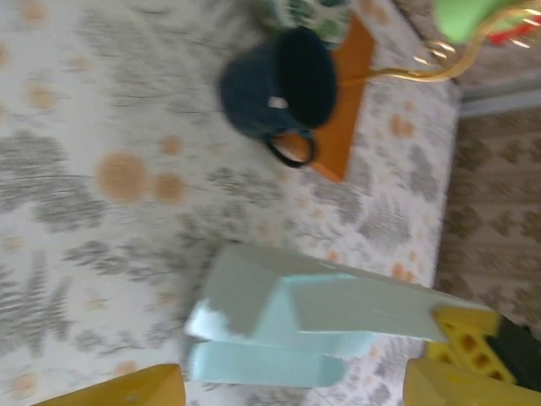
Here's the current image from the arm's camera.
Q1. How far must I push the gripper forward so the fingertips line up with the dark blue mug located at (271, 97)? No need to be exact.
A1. 28 cm.

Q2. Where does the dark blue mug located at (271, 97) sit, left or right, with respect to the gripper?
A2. Left.

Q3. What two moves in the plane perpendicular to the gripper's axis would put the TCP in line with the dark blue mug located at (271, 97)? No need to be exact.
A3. Left by 2 cm and up by 3 cm.

